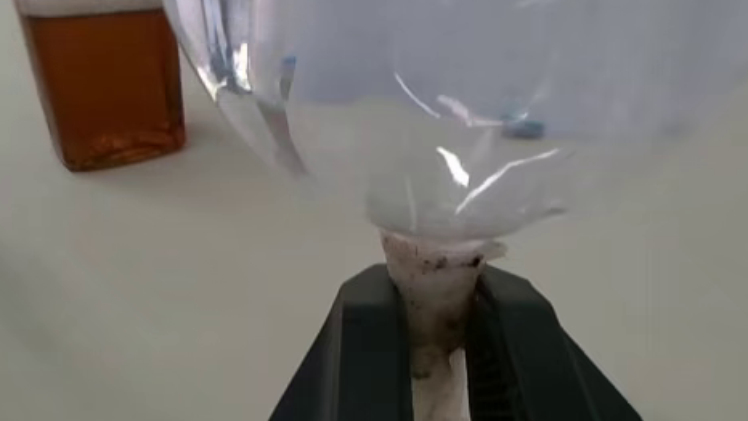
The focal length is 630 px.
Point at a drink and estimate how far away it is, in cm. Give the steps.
Pixel: (93, 87)
Endpoints: (99, 15), (111, 166)
Apparent size = √((111 - 99)² + (166 - 15)²) = 151 px
Actual size ≈ 6.3 cm
Distance = focal length · actual size / apparent size = 630 · 6.3 / 151 = 26.3 cm
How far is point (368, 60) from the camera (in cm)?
7.4
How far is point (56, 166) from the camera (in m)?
0.274
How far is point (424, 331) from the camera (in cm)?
8.6
